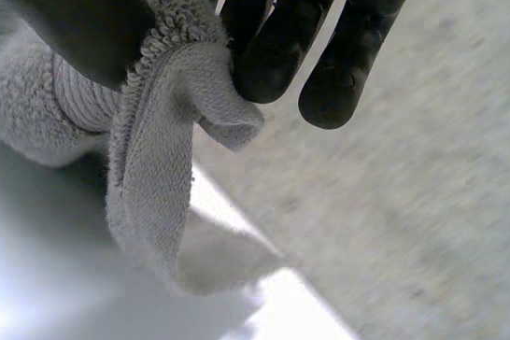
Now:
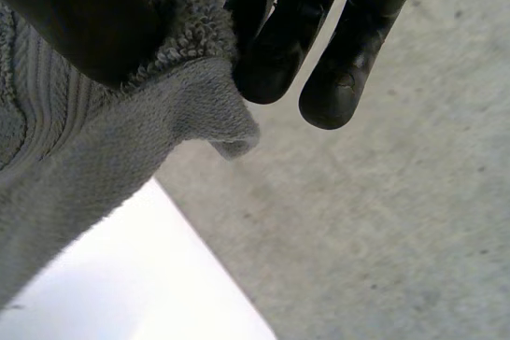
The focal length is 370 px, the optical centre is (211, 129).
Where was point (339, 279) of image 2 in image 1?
out of view
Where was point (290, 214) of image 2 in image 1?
[491, 288]
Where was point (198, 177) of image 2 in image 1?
[334, 242]
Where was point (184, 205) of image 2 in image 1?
[318, 283]
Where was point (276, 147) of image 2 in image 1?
[447, 188]
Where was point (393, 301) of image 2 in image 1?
out of view
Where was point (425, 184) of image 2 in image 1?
out of view
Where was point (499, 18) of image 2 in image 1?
out of view
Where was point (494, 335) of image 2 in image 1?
out of view
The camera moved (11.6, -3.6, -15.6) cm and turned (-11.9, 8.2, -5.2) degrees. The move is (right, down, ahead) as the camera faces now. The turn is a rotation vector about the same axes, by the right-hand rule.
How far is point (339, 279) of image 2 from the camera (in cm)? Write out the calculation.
Match in image 1: out of view, so can't triangulate
Depth by eye ≈ 66.2 cm
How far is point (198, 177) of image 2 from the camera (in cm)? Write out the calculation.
Match in image 1: (334, 242)
Lens distortion: small
Without the rotation = (334, 242) rotated by (11.9, -8.2, 5.2) degrees = (267, 167)
Disparity in x = 267 − 198 = 69 px
Pixels from centre = 267 − 211 = 56 px
Depth = (focal length × move right − pixels from centre × move ahead) / disparity = (370 × 11.6 − 56 × (-15.6)) / 69 = (4292 − (-873.6)) / 69 = 5165.6 / 69 = 74.9 cm
